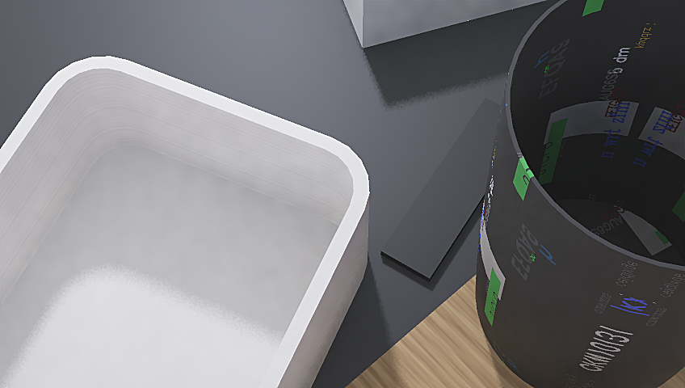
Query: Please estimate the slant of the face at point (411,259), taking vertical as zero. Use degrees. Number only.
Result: 90
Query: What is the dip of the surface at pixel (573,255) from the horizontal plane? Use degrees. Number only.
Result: 90
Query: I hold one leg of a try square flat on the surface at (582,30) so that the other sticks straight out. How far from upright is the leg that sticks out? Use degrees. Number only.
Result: 89
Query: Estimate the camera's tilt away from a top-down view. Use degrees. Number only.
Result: 28
